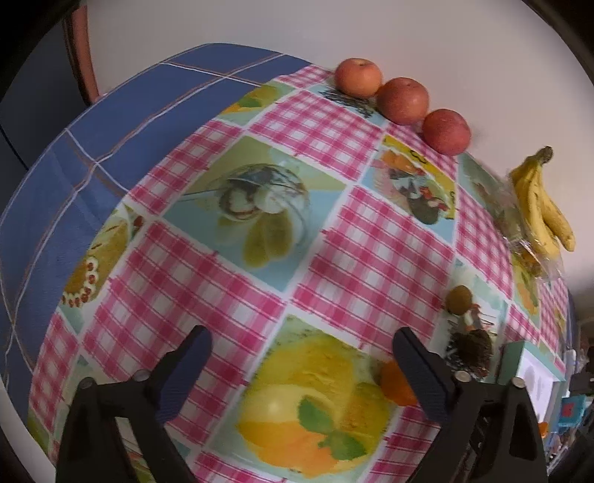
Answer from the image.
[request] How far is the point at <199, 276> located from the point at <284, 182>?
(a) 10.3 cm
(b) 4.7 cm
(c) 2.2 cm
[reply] a
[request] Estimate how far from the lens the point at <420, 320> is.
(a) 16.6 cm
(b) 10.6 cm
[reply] a
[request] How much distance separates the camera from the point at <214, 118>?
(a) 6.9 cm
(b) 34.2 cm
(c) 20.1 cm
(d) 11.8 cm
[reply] c
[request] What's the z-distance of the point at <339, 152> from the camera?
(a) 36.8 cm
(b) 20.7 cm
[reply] b
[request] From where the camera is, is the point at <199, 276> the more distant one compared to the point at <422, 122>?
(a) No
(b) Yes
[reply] a
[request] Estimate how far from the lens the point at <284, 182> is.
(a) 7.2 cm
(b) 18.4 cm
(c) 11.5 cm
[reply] b
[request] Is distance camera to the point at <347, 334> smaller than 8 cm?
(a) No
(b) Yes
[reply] a
